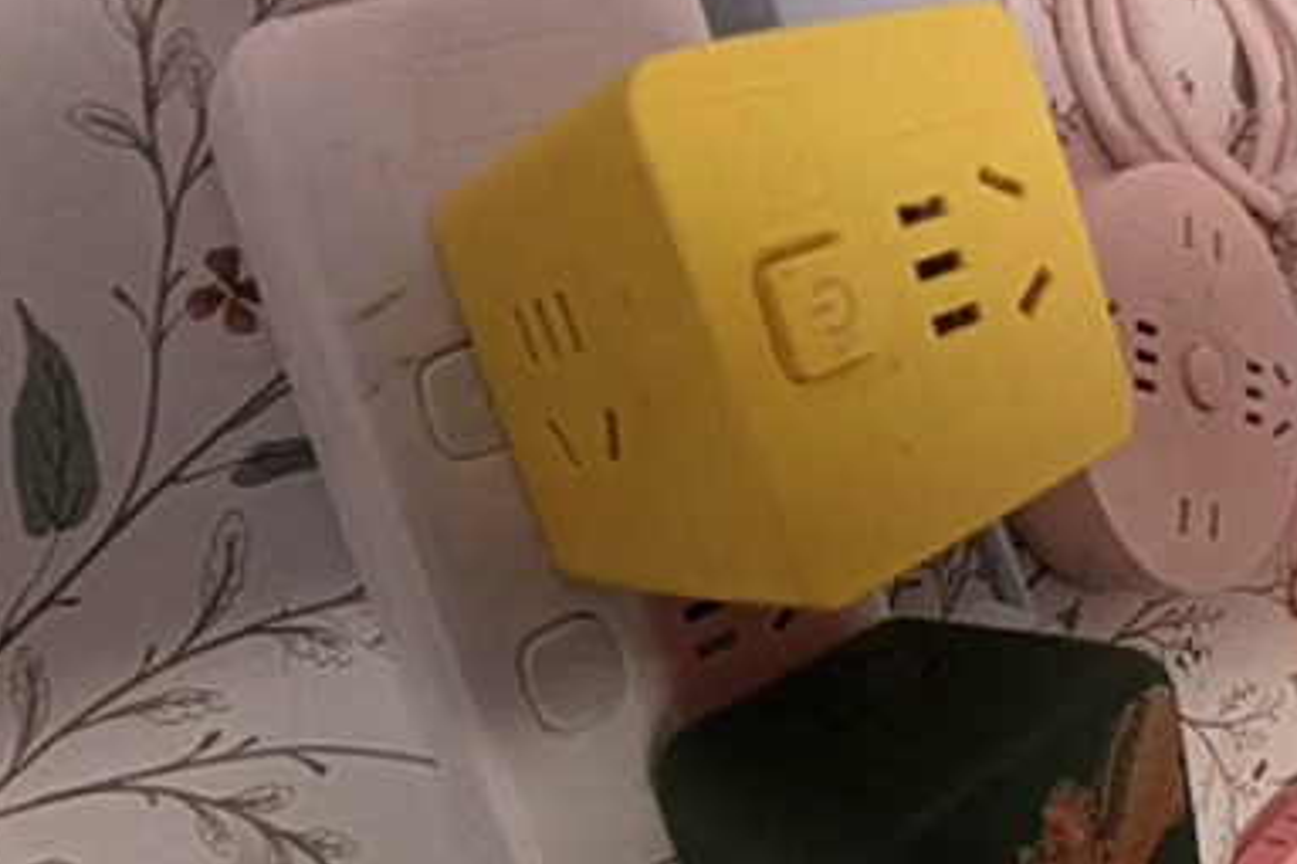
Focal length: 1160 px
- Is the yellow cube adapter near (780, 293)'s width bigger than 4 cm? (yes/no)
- Yes
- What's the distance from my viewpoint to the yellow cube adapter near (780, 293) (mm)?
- 110 mm
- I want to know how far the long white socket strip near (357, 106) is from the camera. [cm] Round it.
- 15 cm
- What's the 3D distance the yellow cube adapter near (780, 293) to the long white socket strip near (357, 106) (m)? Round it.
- 0.07 m
